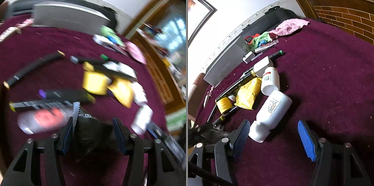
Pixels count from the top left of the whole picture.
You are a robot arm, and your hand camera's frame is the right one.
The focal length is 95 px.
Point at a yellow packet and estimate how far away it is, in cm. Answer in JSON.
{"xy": [249, 92], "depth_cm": 19.8}
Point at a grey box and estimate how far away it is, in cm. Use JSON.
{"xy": [223, 69], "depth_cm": 41.4}
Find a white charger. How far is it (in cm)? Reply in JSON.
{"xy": [249, 57], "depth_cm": 34.8}
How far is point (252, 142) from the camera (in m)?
0.153
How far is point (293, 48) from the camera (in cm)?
23.6
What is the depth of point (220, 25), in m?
1.039
